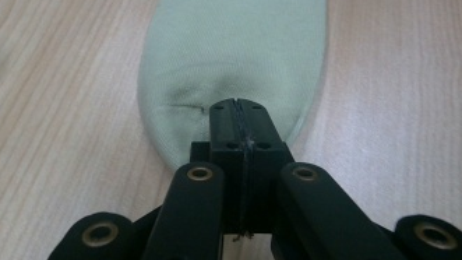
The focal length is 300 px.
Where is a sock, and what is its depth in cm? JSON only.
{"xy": [236, 39], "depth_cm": 11.5}
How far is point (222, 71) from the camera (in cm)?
10.5
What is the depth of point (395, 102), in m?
0.116
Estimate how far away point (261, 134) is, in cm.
8.0
